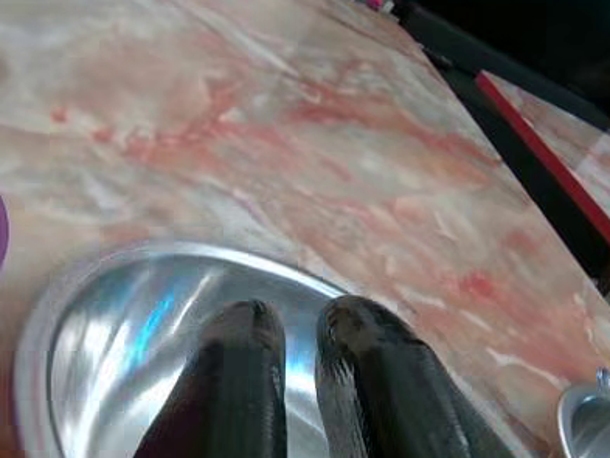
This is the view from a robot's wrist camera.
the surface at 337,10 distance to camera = 82.7 cm
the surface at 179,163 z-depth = 34.3 cm
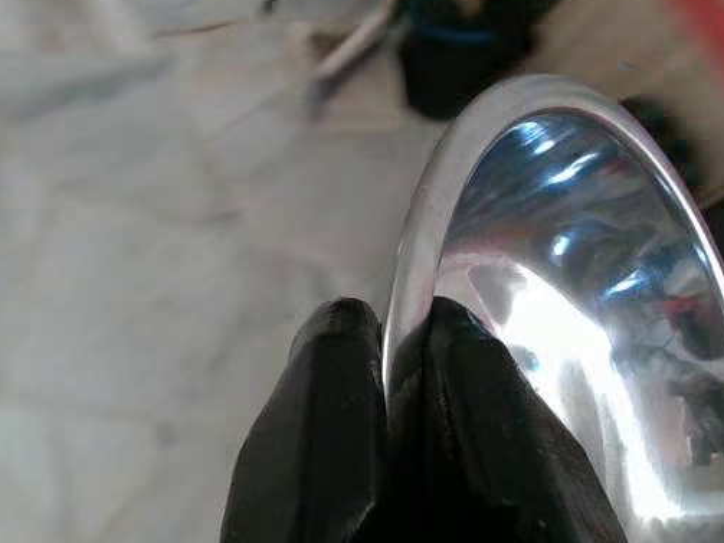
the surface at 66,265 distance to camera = 81.6 cm
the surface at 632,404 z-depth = 19.2 cm
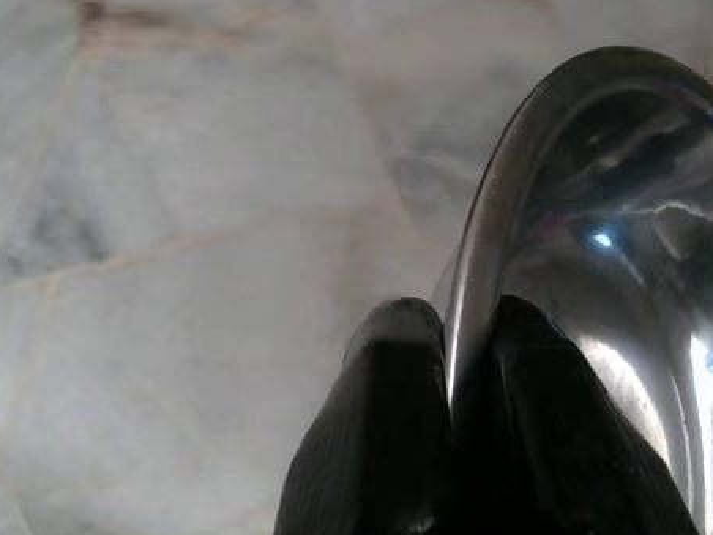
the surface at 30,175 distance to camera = 69.2 cm
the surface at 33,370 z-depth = 66.8 cm
